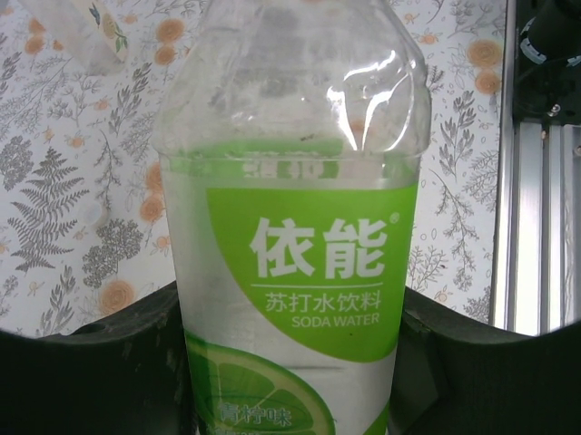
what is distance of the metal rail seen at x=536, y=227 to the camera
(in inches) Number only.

14.1

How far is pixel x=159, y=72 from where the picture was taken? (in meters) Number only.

0.466

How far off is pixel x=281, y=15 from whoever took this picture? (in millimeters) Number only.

68

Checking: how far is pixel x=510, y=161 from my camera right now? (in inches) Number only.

14.9

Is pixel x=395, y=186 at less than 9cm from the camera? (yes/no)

yes

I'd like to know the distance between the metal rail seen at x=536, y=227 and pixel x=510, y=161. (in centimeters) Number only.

7.4

